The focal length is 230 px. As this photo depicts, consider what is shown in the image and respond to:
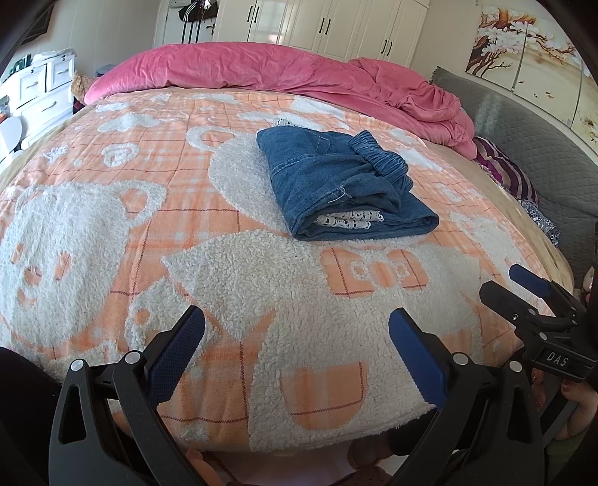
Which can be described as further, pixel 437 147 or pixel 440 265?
pixel 437 147

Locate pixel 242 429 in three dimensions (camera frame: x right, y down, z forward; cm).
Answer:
(-3.2, 10.6, 10.0)

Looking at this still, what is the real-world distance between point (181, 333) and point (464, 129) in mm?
1377

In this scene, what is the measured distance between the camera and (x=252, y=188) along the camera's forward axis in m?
0.225

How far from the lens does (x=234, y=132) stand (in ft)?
1.063

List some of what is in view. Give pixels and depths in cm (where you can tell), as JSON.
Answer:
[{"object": "wardrobe", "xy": [336, 26]}, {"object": "blanket", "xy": [232, 269], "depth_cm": 15.4}]

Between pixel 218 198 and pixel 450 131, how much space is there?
43.32 inches

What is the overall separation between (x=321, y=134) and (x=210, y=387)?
0.937 ft

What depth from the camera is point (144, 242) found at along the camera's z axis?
0.488 ft

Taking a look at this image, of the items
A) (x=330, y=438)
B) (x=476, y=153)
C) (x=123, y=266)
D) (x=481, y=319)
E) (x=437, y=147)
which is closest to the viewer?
(x=330, y=438)

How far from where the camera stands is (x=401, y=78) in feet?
2.441

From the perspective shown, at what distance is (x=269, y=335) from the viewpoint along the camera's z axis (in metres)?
0.132

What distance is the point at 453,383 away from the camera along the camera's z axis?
51 mm

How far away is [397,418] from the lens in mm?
121

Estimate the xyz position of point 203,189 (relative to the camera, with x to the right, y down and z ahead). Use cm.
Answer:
(-9.0, -5.5, 20.6)

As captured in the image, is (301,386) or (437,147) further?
(437,147)

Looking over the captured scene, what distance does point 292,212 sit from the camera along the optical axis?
0.562ft

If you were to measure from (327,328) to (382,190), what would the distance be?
4.60 inches
